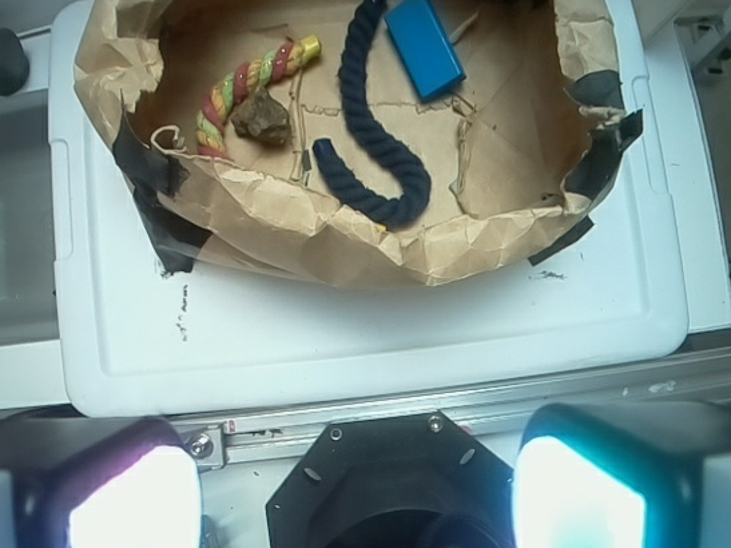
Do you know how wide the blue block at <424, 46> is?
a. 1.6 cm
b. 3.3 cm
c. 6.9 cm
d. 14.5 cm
b.
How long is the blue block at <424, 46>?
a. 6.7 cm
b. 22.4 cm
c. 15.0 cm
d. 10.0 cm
a.
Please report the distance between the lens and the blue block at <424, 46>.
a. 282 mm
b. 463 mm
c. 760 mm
a.
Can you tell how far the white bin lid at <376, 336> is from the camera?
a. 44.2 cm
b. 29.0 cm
b.
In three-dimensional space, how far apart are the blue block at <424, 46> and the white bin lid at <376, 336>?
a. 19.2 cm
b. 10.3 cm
a.
